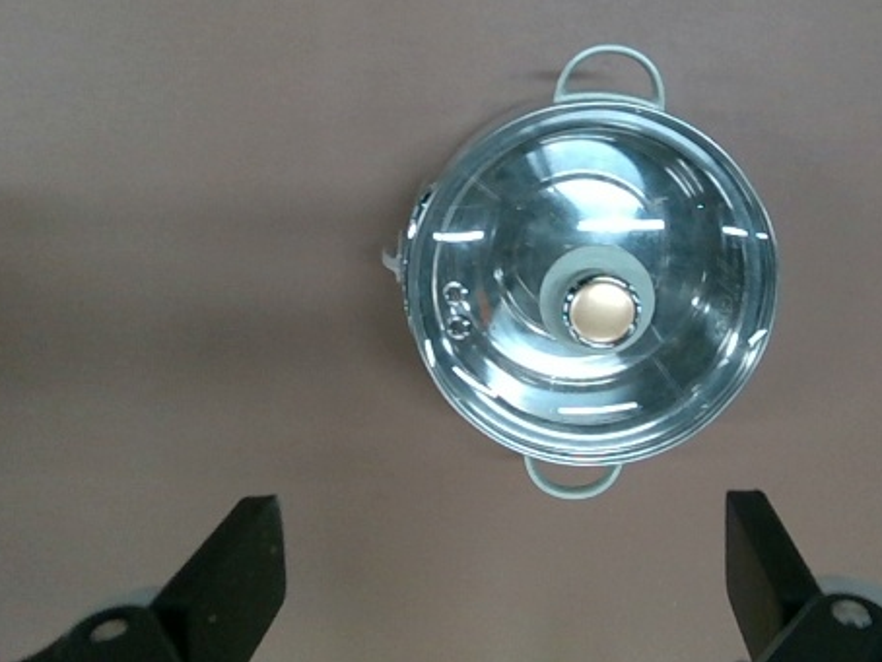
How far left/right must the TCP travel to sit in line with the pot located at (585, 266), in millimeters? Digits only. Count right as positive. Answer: 32
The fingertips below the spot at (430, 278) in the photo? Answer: yes
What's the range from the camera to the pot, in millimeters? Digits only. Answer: 449
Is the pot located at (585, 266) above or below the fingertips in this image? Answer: above
